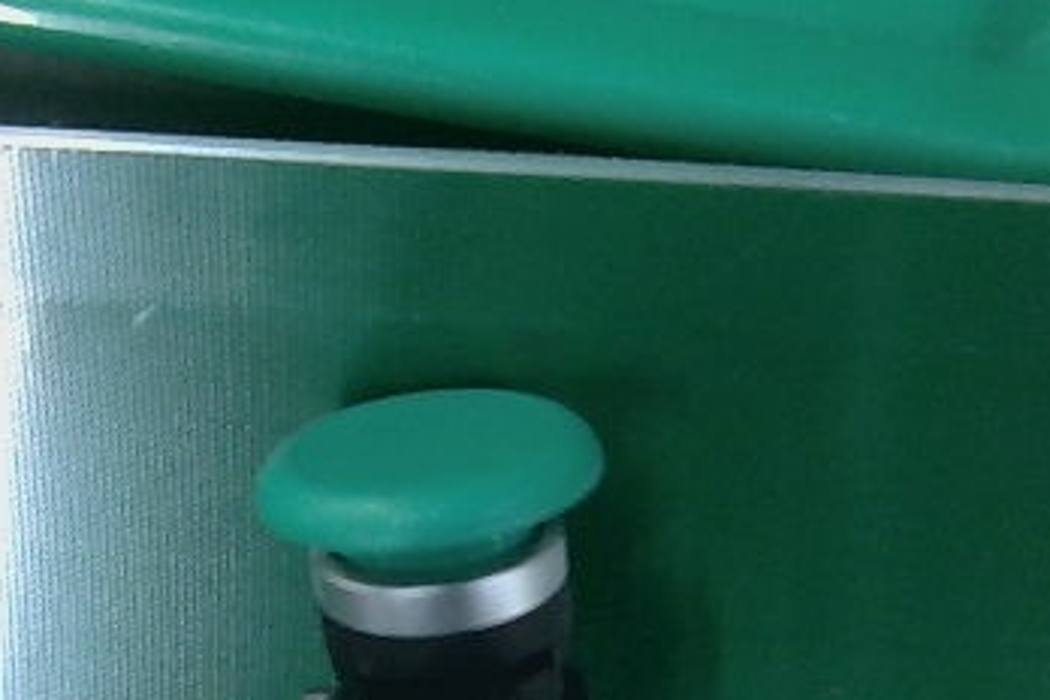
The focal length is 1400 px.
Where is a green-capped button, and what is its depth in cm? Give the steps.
Location: (429, 484)
Opposite edges: (257, 485), (592, 485)
Size in the image = 592 - 257 = 335 px
Actual size ≈ 3.7 cm
Depth = focal length · actual size / size in the image = 1400 · 3.7 / 335 = 15.5 cm
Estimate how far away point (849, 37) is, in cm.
21.0
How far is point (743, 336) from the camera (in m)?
0.17
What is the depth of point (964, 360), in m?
0.16
